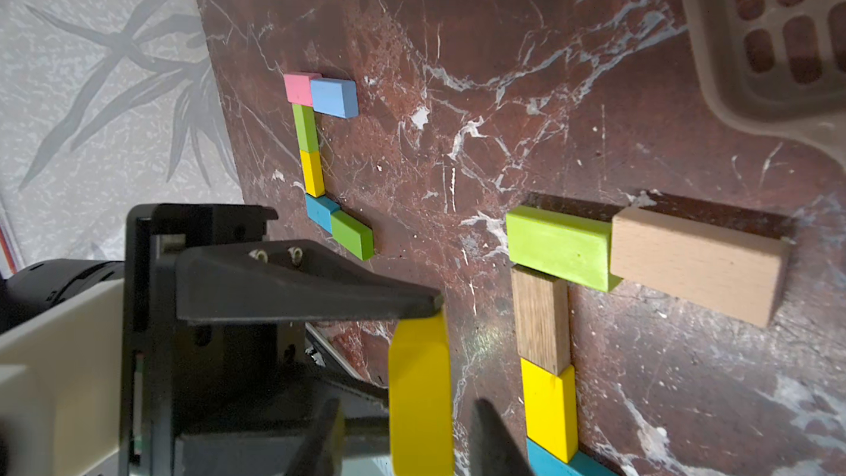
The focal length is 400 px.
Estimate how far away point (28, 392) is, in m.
0.089
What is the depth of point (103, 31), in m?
0.640
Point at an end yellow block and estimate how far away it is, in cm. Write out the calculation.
Pixel: (420, 345)
Edge pixels: (389, 396), (451, 394)
Size in pixels = √((451 - 389)² + (396 - 394)²) = 62 px
Real size ≈ 1.5 cm
Depth = focal length · real size / size in pixels = 400 · 1.5 / 62 = 9.7 cm
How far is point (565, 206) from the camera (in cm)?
22.4
